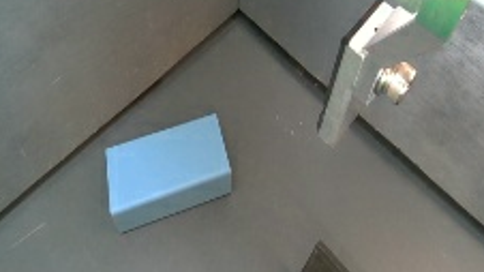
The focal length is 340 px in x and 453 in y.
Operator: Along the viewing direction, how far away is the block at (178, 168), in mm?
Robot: 283 millimetres
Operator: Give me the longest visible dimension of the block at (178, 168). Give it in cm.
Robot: 9.8 centimetres
